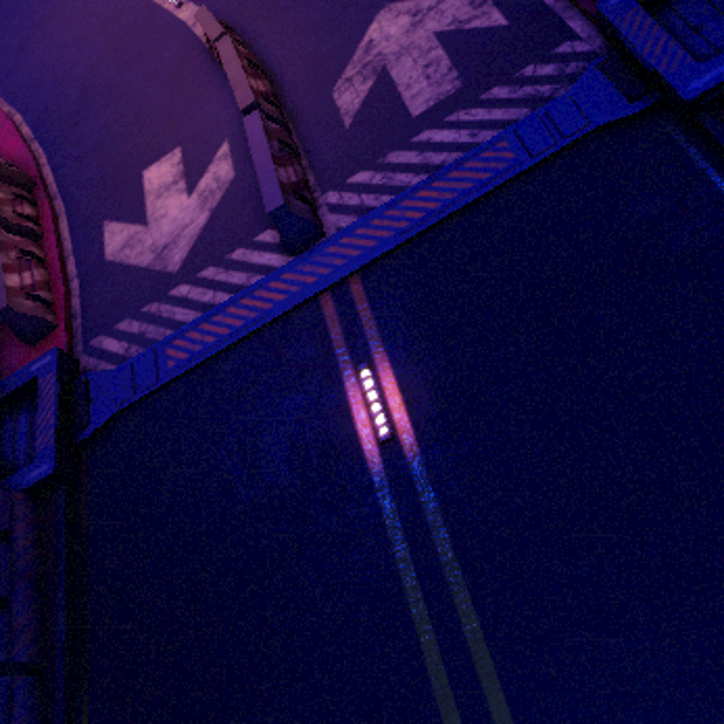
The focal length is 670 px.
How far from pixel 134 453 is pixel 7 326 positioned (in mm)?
5097

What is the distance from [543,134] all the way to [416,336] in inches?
129

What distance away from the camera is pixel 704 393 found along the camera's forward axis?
20.7ft

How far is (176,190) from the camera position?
13.0 metres

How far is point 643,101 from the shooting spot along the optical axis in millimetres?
8340

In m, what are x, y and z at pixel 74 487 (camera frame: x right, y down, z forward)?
(-4.24, 1.91, 10.28)

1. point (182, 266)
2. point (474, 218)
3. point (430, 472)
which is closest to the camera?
point (430, 472)

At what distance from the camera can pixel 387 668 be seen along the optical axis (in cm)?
657

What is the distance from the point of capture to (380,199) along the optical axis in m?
10.1

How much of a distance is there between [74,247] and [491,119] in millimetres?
8606

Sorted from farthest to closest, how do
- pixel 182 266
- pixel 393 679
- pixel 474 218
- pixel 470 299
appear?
pixel 182 266 → pixel 474 218 → pixel 470 299 → pixel 393 679

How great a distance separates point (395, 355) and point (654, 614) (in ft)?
14.1

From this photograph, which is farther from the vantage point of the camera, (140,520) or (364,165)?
(364,165)

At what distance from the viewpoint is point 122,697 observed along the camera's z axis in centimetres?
802

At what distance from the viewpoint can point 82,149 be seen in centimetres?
1576

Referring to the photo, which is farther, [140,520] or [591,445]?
[140,520]

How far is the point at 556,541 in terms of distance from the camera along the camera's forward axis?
6.34m

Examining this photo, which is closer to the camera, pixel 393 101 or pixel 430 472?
pixel 430 472

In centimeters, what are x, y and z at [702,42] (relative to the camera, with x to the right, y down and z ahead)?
(424, -393, 823)

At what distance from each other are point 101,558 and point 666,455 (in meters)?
7.44

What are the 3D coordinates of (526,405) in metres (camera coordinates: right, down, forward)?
(1.84, 0.50, 7.23)

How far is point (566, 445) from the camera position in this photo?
6.77 m

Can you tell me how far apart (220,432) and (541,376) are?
452 centimetres
